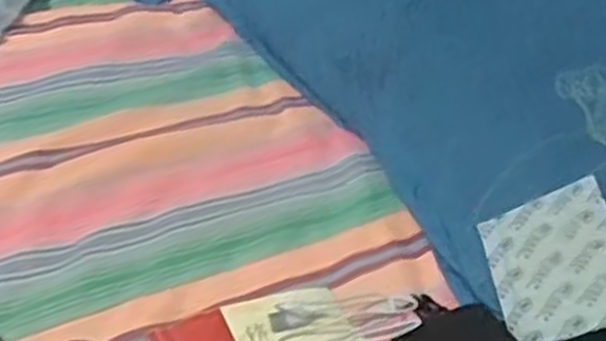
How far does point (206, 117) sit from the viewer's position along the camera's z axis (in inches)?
34.11

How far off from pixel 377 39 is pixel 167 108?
0.225 meters

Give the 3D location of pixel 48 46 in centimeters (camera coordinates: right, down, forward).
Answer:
(-27.4, -13.5, 95.6)

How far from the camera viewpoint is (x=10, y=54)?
939 millimetres

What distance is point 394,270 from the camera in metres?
0.683

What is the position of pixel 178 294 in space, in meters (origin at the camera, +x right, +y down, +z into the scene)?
(-0.093, 0.094, 0.669)

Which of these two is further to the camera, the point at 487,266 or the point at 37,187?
the point at 37,187

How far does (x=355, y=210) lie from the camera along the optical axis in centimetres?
73.1

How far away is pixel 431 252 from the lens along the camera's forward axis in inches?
27.03

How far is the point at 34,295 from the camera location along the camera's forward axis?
661 millimetres

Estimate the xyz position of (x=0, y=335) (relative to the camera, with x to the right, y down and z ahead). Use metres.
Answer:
(-0.206, 0.113, 0.618)

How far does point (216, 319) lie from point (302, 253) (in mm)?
104

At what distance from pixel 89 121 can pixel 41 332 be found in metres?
0.279

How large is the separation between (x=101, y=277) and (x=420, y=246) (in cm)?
25.3

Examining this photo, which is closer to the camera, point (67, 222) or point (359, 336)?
point (359, 336)

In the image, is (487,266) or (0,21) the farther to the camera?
(0,21)

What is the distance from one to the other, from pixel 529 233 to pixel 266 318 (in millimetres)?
207

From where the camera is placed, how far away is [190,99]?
88.7cm

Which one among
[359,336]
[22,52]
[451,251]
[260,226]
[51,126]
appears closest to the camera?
[359,336]

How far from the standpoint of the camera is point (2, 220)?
2.502 feet

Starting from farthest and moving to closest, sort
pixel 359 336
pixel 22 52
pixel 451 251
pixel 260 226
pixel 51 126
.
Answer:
pixel 22 52, pixel 51 126, pixel 260 226, pixel 451 251, pixel 359 336

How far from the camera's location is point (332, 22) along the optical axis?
888 millimetres

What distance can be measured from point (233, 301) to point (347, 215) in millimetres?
134
